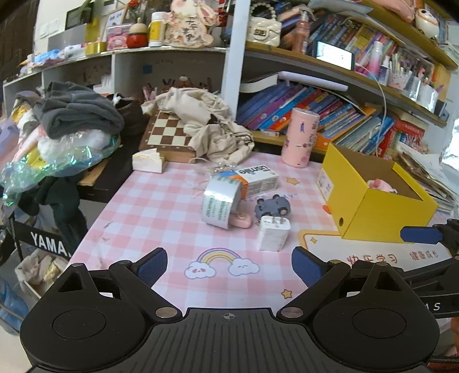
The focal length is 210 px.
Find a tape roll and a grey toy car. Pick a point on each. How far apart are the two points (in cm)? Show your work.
Tape roll: at (219, 202), depth ≈ 31.2 cm
Grey toy car: at (272, 205), depth ≈ 36.1 cm
Offset in the image plane ≈ 8.9 cm
Depth offset = 36.1 - 31.2 = 4.9 cm
Distance = sqrt(offset in the image plane^2 + depth offset^2) = sqrt(8.9^2 + 4.9^2) = 10.2 cm
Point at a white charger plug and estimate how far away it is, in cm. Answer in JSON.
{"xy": [272, 234], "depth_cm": 30.9}
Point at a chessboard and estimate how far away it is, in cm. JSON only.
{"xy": [169, 134], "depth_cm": 51.7}
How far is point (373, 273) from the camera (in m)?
0.073
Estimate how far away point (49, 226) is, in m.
0.642
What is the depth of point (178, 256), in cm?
30.0
